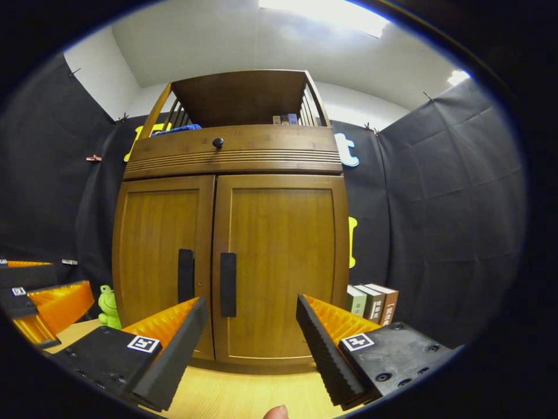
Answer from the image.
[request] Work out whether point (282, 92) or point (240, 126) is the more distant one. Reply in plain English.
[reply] Out of point (282, 92) and point (240, 126), the one further from the camera is point (282, 92).
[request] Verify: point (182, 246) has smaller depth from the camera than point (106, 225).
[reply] yes
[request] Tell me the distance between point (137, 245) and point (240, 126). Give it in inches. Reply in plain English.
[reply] Straight-line distance, point (137, 245) to point (240, 126): 16.8 inches.
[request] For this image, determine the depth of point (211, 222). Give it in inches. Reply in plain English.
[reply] Measured from the camera, point (211, 222) is 14.3 inches away.
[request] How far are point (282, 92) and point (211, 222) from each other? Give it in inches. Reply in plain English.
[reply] Straight-line distance, point (282, 92) to point (211, 222): 29.3 inches.
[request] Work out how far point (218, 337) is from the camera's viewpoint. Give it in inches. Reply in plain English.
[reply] The z-distance from the camera to point (218, 337) is 11.8 inches.
